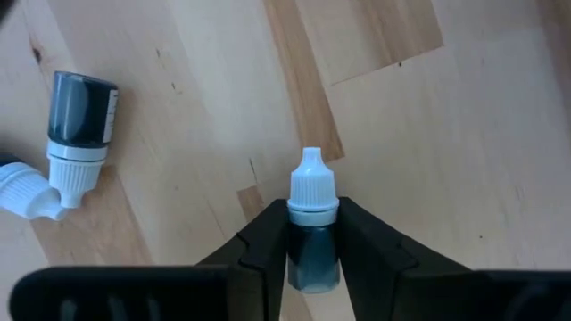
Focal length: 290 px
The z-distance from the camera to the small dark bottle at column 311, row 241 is 88 millimeters.
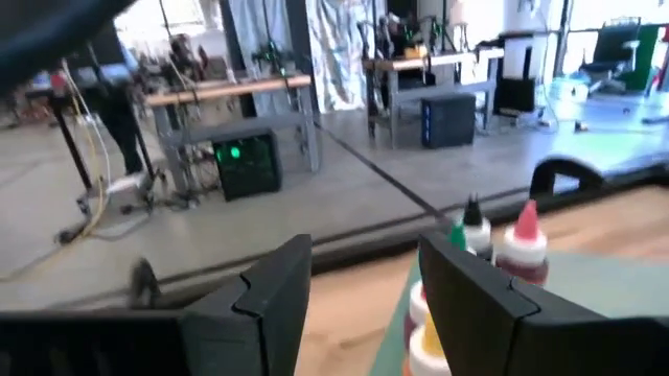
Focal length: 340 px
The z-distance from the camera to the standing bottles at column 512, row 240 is 236 millimeters.
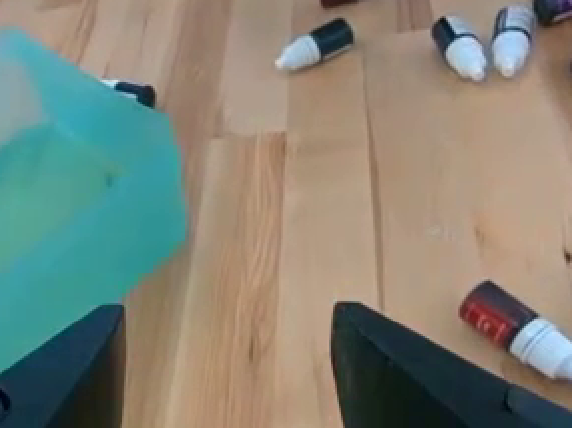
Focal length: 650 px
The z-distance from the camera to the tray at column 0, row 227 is 356 millimeters.
